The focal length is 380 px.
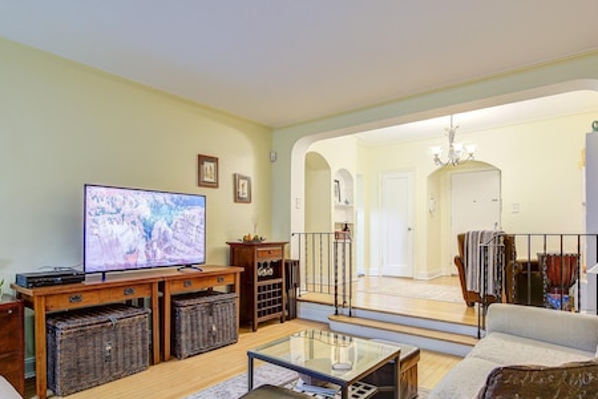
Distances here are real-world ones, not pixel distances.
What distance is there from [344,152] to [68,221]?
460 cm

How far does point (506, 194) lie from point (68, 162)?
6172 millimetres

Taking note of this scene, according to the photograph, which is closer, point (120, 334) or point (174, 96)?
point (120, 334)

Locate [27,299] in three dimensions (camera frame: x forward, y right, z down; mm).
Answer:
(2502, -1962, 722)

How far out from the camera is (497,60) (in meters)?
3.48

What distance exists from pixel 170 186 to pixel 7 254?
1617mm

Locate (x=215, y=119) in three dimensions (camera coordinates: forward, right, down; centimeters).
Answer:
(451, -100, -94)

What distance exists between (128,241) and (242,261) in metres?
1.57

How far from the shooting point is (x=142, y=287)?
307 cm

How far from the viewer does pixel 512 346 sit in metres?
2.29

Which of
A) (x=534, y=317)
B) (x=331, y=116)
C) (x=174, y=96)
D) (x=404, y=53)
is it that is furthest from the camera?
(x=331, y=116)

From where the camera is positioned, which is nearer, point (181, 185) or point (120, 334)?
point (120, 334)

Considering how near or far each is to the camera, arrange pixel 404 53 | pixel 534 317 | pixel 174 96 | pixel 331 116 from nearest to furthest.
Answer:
pixel 534 317 < pixel 404 53 < pixel 174 96 < pixel 331 116

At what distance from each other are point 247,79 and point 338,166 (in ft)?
10.1

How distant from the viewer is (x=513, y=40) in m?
3.14

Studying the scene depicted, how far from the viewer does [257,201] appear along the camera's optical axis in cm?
505

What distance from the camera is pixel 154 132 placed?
380cm

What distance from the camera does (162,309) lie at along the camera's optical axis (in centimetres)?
326

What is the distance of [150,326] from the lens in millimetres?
3107

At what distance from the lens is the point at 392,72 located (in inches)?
143

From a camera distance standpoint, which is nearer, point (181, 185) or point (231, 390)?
point (231, 390)

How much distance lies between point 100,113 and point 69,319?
182 cm

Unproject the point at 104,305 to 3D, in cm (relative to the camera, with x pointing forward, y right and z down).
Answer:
(308, -169, 92)
